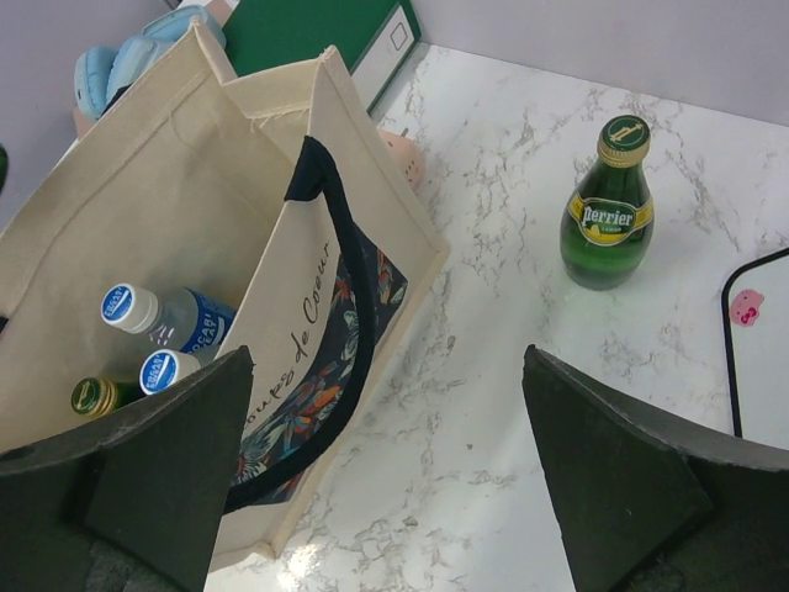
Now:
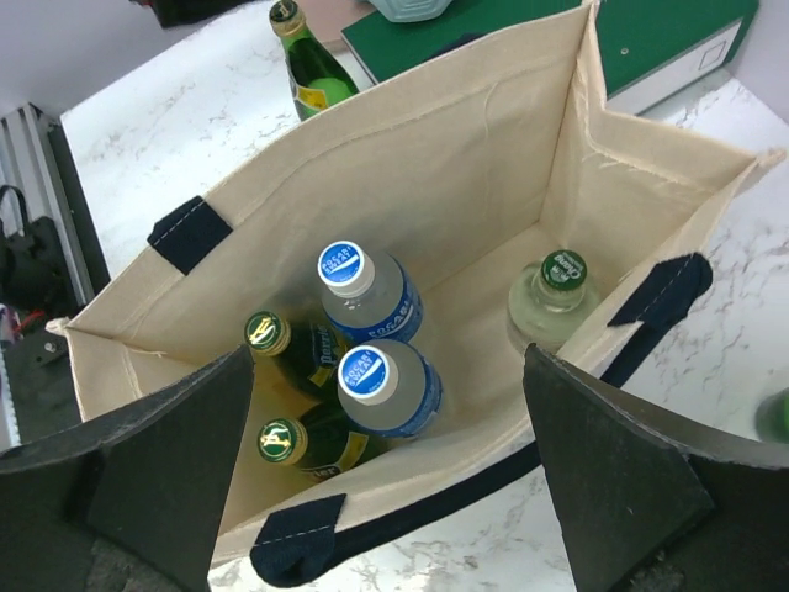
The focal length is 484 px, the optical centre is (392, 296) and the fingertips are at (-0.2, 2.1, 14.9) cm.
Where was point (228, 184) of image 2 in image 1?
out of view
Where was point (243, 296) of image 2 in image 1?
[65, 379]
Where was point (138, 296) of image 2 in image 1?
out of view
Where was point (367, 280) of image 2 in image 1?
[150, 306]
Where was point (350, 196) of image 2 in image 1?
[124, 257]
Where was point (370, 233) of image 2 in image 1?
[168, 284]
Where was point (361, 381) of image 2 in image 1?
[159, 380]
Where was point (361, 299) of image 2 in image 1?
[165, 328]
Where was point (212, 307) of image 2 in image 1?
[33, 399]
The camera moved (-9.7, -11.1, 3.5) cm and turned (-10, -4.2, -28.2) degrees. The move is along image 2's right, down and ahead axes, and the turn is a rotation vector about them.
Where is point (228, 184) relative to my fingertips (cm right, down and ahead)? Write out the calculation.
Match in image 1: out of view, so can't triangulate
Estimated depth: about 25.8 cm
Right of the camera = (x - centre x) * depth / focal length = (228 - 392) * 25.8 / 484 = -8.7 cm
Down from the camera = (y - centre y) * depth / focal length = (184 - 296) * 25.8 / 484 = -6.0 cm
Offset = (right, down, depth) - fingertips = (-8.7, -6.0, 25.8) - (-0.2, 2.1, 14.9) = (-8.5, -8.1, 10.9) cm
If I closed now, would that point be between the fingertips? no
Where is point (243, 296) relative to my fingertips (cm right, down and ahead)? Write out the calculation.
Match in image 1: (65, 379)
Lens distortion: small
With the camera's turn undone = (65, 379) rotated by (10, 4.2, 28.2) degrees = (129, 145)
Disparity in y = 145 - 296 = -151 px
Pixels from centre = 145 - 296 = -151 px
Depth = (focal length * move down - pixels from centre * move ahead) / disparity = (484 * (-11.1) - (-151) * 3.5) / (-151) = (-5372.4 - (-528.5)) / (-151) = -4843.9 / (-151) = 32.1 cm
Right of the camera = (x - centre x) * depth / focal length = (243 - 392) * 32.1 / 484 = -9.9 cm
Down from the camera = (y - centre y) * depth / focal length = (296 - 296) * 32.1 / 484 = 0.0 cm
Offset = (right, down, depth) - fingertips = (-9.9, 0.0, 32.1) - (-0.2, 2.1, 14.9) = (-9.7, -2.1, 17.2) cm
If I closed now, would that point be between the fingertips? no
